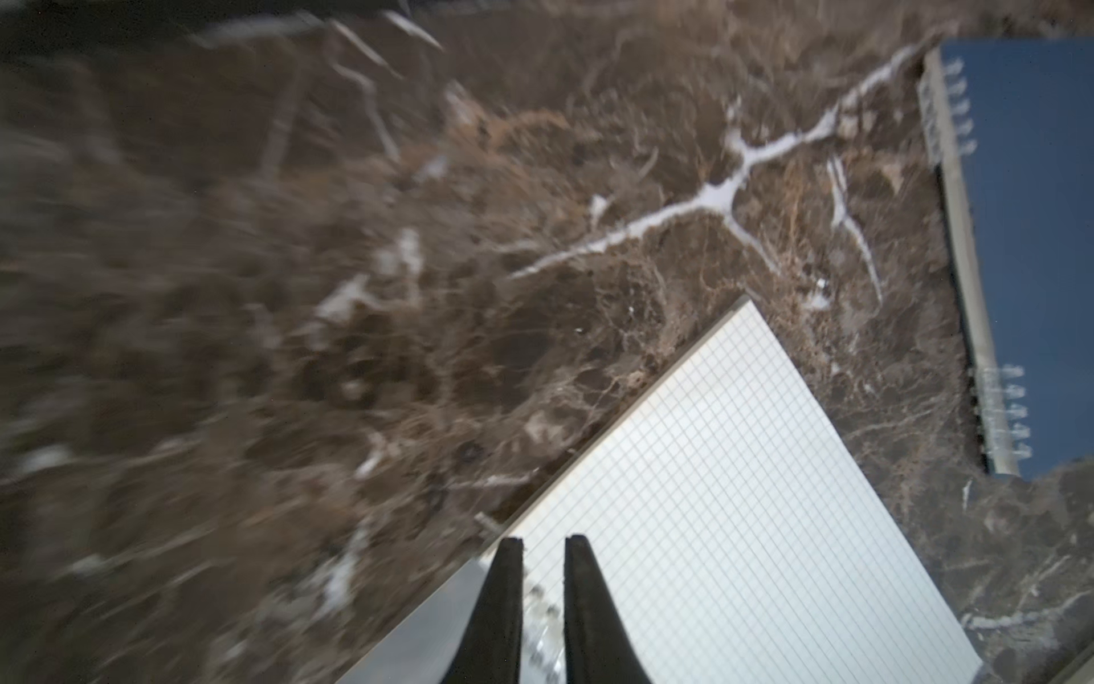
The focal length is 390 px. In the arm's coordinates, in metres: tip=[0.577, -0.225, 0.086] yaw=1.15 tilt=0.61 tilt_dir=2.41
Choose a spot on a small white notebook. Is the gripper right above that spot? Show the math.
Small white notebook: pixel (769, 580)
Where the gripper would land: (513, 494)
Offset right in the image: about 0.116 m
Offset up in the image: about -0.042 m
Image right, in the arm's axes = (cos(yaw), sin(yaw)) = (cos(1.15), sin(1.15)) = (0.408, 0.913)
Image up, in the arm's axes = (-sin(yaw), cos(yaw)) = (-0.913, 0.408)
Move = offset right * image right + offset up * image up = 0.116 * (0.408, 0.913) + (-0.042) * (-0.913, 0.408) = (0.086, 0.089) m
Goal = tip + move = (0.577, -0.225) + (0.086, 0.089) = (0.663, -0.136) m
Length of the move = sqrt(0.086^2 + 0.089^2) = 0.124 m
Lined up (within 0.02 m)? 0.124 >= 0.02, so no
